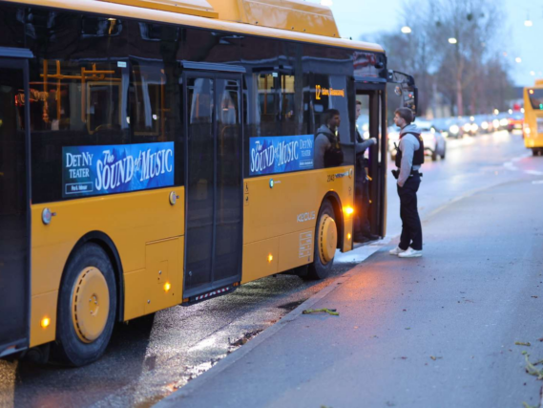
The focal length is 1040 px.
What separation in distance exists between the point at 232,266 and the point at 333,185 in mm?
2875

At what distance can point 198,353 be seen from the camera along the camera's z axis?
8.18 metres

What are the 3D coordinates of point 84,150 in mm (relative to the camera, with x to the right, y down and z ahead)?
(-1325, -379, 7330)

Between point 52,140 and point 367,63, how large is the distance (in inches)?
275

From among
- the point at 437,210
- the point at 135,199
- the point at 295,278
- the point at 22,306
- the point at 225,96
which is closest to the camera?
the point at 22,306

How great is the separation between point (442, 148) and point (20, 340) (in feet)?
126

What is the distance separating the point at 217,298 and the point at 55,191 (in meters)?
4.06

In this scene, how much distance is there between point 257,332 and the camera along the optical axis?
9.01 meters

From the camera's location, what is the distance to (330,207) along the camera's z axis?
12.3m

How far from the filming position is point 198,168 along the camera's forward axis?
895 centimetres

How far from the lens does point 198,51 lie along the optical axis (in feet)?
29.5

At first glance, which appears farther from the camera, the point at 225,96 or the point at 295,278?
the point at 295,278

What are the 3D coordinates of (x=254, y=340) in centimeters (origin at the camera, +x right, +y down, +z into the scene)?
(-13, 106, 805)

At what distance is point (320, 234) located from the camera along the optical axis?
11.9 meters

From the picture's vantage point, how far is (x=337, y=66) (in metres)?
12.3

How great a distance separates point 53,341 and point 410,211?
671cm

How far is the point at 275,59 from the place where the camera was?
34.7 feet

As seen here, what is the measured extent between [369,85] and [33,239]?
7.34m

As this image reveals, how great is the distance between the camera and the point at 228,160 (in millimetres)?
9496

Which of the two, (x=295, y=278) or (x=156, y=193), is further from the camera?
(x=295, y=278)

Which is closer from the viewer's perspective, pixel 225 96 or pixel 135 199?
pixel 135 199

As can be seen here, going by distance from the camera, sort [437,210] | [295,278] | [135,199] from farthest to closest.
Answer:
[437,210]
[295,278]
[135,199]

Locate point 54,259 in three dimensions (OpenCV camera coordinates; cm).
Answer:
(-148, 38, 705)
